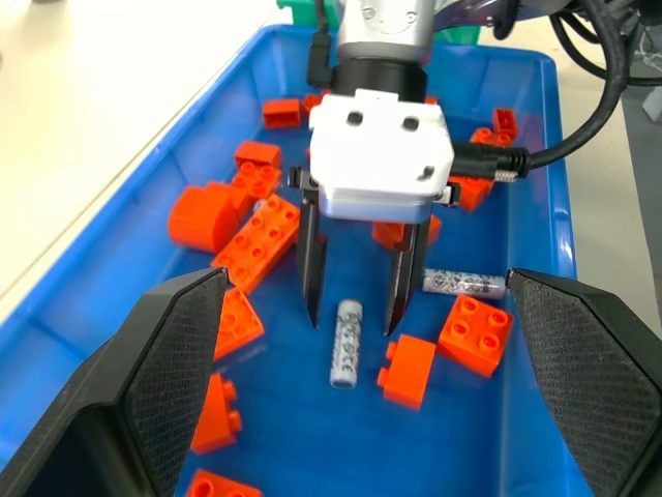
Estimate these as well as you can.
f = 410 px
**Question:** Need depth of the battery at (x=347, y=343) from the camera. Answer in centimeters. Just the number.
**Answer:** 20.6

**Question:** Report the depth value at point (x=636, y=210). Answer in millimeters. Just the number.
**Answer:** 265

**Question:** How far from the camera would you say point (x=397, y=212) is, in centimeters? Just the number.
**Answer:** 15.9

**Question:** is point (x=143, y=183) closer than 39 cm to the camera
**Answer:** yes

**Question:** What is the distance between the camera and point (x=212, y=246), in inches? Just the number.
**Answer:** 9.4

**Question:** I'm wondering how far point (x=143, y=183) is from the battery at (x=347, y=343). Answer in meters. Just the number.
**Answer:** 0.139

